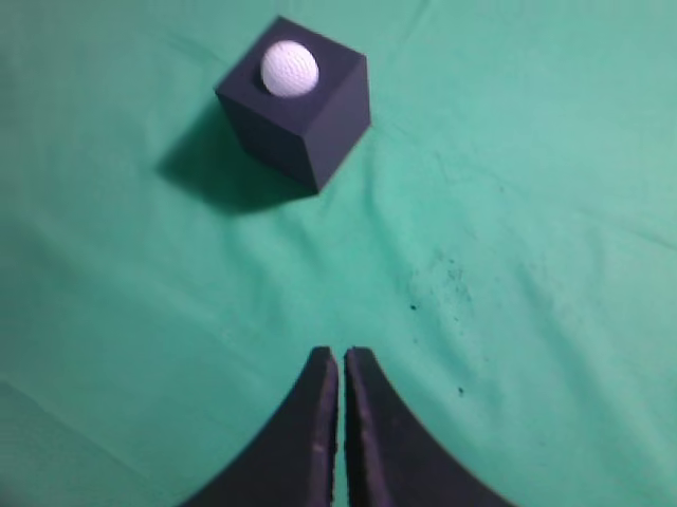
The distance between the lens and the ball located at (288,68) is 36.1 centimeters.
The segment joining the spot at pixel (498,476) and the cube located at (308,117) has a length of 26.5 centimeters.
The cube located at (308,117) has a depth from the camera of 36.0 centimeters.
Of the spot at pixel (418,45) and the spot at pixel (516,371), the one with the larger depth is the spot at pixel (418,45).
